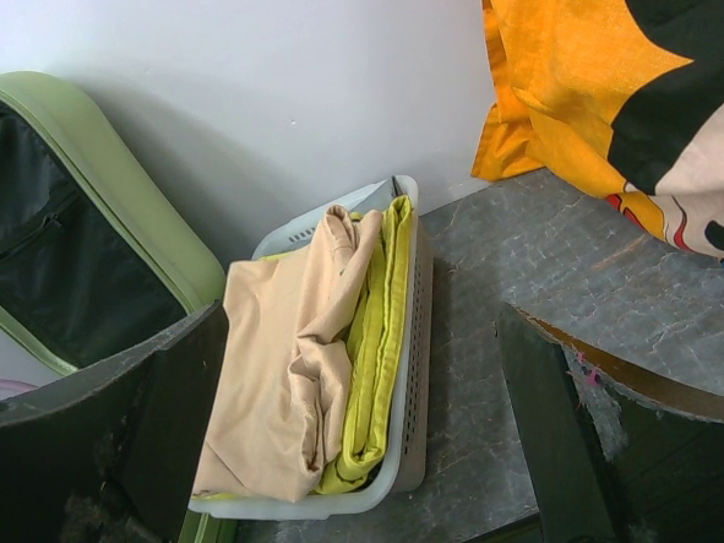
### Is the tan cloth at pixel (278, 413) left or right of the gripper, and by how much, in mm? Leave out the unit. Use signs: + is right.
-73

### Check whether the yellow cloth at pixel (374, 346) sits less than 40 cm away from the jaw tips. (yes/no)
Yes

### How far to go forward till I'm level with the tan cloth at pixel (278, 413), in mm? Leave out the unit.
77

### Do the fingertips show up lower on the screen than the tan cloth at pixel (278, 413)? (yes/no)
No

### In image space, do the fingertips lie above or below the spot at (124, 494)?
Above

